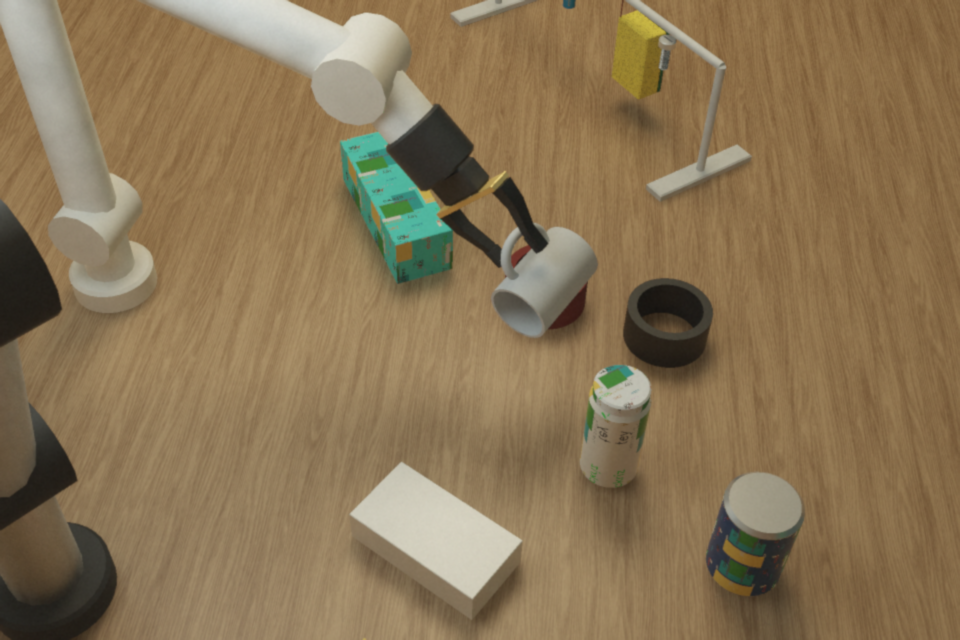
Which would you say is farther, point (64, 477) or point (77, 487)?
point (77, 487)

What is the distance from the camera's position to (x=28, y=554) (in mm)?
977

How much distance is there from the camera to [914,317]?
1.35 meters

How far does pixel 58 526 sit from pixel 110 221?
39.1cm

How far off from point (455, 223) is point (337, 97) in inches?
7.21

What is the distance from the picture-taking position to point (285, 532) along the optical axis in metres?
1.13

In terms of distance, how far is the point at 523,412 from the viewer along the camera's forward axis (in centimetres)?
124.3

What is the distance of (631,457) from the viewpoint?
113.9cm

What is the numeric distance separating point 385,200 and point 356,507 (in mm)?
427

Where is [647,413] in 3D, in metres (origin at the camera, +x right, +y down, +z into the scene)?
(0.163, 0.091, 1.102)

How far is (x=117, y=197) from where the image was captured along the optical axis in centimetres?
127.0

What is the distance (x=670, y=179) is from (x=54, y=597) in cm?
90.7

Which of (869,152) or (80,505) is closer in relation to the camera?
(80,505)

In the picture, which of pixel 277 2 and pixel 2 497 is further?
pixel 277 2

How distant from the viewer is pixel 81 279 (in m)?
1.32

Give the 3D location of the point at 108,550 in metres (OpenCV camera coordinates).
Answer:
(-0.354, 0.220, 1.079)

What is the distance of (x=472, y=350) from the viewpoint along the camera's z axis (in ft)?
4.28

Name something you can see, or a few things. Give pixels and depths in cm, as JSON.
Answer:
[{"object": "can", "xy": [754, 533], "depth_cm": 101.7}, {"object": "mug", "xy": [542, 280], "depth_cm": 111.4}]
